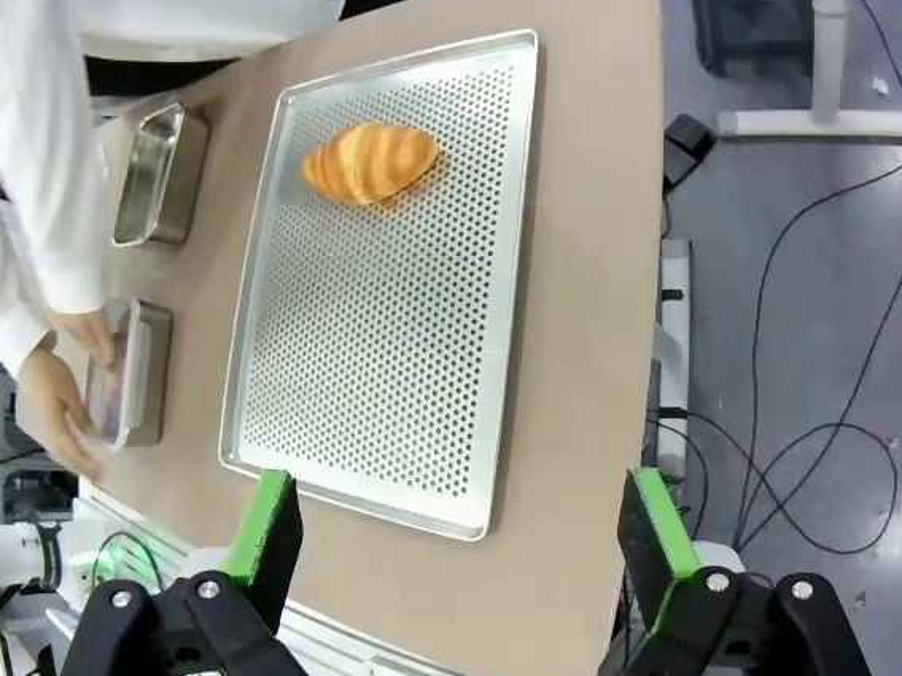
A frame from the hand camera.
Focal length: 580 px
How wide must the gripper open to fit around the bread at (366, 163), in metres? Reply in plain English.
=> The true width of the bread at (366, 163) is 0.071 metres.
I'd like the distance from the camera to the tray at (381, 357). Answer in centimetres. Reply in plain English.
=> The tray at (381, 357) is at a depth of 47.5 centimetres.
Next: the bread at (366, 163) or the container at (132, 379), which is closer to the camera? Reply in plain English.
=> Between the container at (132, 379) and the bread at (366, 163), the nearer to the camera turns out to be the bread.
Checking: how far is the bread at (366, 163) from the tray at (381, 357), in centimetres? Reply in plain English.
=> The bread at (366, 163) and the tray at (381, 357) sit about 16.2 centimetres from each other.
